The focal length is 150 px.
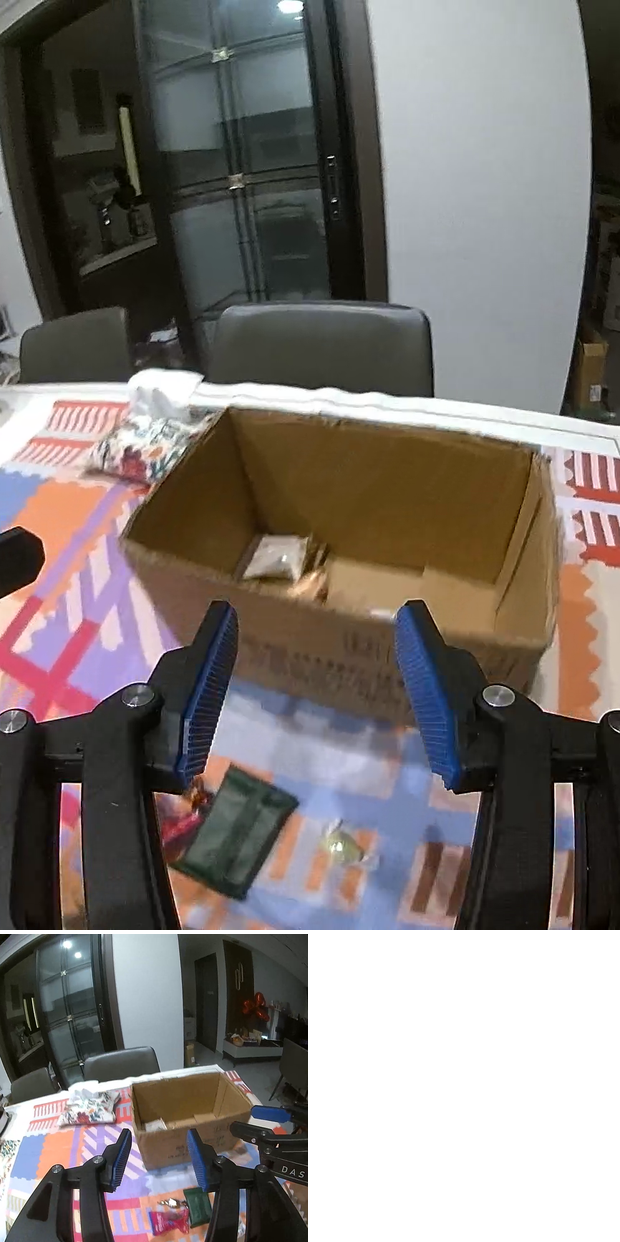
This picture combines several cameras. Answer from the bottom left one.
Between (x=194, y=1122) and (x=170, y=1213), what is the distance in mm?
264

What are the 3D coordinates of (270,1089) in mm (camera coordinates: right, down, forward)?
(1678, -1, 1620)

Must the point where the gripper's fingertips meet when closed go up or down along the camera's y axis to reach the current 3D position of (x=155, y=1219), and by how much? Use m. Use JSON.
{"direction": "down", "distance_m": 0.204}

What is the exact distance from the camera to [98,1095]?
46.7cm

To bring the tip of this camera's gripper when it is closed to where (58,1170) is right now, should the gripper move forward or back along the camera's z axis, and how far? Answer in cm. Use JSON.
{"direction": "back", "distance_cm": 6.7}

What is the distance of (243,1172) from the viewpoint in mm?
62

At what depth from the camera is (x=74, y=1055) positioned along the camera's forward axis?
4.576 ft

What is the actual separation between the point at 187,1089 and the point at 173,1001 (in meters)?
1.169

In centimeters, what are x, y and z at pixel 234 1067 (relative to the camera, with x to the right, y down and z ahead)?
(136.0, -36.3, 219.4)

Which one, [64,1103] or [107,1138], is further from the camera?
[64,1103]

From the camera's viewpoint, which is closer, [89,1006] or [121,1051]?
[121,1051]

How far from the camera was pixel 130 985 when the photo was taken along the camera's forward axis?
1043 millimetres

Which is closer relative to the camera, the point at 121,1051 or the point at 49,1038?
the point at 121,1051

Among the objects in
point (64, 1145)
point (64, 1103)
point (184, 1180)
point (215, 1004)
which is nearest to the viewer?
point (184, 1180)

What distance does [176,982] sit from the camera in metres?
1.083

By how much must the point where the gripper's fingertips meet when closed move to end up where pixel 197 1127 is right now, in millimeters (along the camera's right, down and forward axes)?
(68, 24, 98)

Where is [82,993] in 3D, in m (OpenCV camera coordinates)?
(-0.691, -0.914, 1.062)

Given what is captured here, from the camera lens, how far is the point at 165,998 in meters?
1.164

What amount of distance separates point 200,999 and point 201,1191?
3.594 meters

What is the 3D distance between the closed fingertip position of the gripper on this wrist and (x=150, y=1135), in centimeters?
9.8

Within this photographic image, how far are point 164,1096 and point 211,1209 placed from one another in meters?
0.290

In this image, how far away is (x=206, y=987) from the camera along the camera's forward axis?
240.4 centimetres

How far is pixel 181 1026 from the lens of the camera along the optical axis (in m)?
1.345

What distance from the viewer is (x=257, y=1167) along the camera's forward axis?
0.198 ft

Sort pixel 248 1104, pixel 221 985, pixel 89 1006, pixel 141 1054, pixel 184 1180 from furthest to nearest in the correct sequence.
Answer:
1. pixel 221 985
2. pixel 89 1006
3. pixel 141 1054
4. pixel 184 1180
5. pixel 248 1104

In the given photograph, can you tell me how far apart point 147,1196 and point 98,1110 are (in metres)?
0.283

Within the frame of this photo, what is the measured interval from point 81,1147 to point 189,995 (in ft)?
12.661
